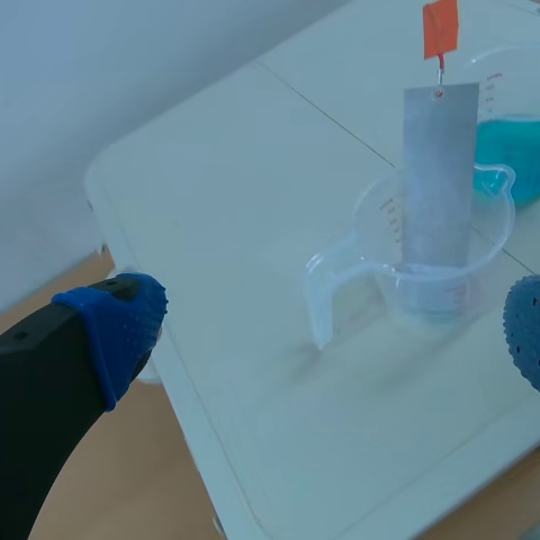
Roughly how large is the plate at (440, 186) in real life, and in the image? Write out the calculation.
Physical span: about 12.2 cm
Edge pixels: (435, 267), (441, 81)
Span in the image = sqrt((441 - 435)^2 + (267 - 81)^2) = 186 px
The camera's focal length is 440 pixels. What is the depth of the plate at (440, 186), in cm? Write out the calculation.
Depth = focal length * physical span / span in the image = 440 * 12.2 / 186 = 28.9 cm
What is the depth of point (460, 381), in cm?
29.8
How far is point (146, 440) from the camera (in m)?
0.575
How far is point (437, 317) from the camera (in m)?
0.327
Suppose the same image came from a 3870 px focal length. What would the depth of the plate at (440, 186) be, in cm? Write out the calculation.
Depth = focal length * physical span / span in the image = 3870 * 12.2 / 186 = 253.8 cm
